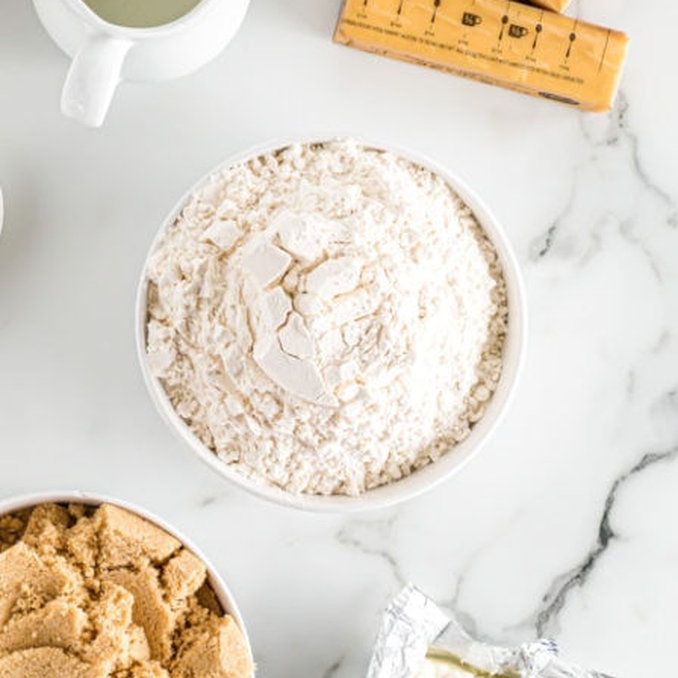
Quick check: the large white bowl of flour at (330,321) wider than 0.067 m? Yes.
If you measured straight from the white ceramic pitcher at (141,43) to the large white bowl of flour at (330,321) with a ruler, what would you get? 0.135 m.
